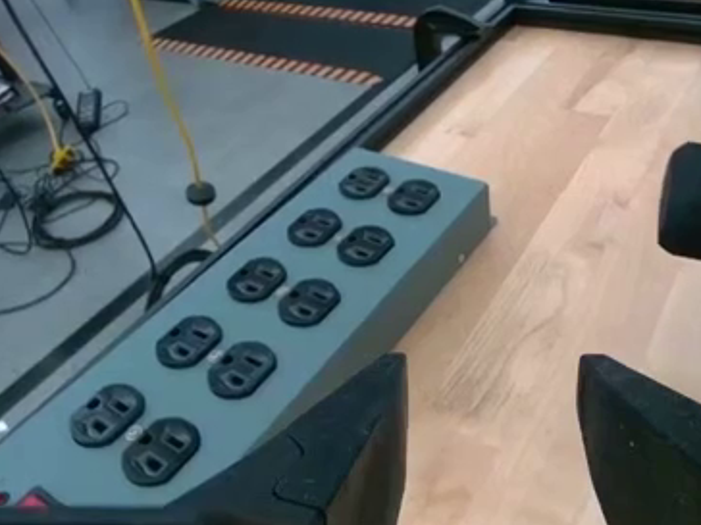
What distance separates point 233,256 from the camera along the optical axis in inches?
14.99

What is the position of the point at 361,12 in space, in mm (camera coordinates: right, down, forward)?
(64, -1228, 3104)

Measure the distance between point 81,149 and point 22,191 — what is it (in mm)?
277

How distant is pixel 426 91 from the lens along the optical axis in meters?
0.55

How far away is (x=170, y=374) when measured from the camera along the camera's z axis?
0.32 m

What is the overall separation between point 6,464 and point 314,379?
0.14 meters

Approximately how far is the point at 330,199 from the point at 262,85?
7.887 feet

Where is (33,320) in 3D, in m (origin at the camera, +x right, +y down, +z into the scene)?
(-0.856, 0.160, 1.851)

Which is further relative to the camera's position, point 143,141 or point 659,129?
point 143,141

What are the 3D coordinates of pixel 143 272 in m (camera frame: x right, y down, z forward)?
(-0.584, 0.029, 1.905)

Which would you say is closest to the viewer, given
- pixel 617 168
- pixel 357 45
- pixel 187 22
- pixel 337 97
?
pixel 617 168

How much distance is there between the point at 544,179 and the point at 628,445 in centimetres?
38.7

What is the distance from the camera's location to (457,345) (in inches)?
13.68

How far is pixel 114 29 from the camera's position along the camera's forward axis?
3.54m

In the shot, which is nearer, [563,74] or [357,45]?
[563,74]

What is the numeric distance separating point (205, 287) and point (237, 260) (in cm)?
2.5

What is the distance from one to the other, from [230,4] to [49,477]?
3580 mm

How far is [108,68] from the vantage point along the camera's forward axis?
3130mm

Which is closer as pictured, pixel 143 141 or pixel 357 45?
pixel 143 141

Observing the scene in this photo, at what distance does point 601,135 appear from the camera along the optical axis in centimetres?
47.0

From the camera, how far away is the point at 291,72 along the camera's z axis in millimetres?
2732

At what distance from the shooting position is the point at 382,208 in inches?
15.40

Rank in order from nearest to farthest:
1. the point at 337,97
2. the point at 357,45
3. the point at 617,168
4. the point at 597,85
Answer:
1. the point at 617,168
2. the point at 597,85
3. the point at 337,97
4. the point at 357,45
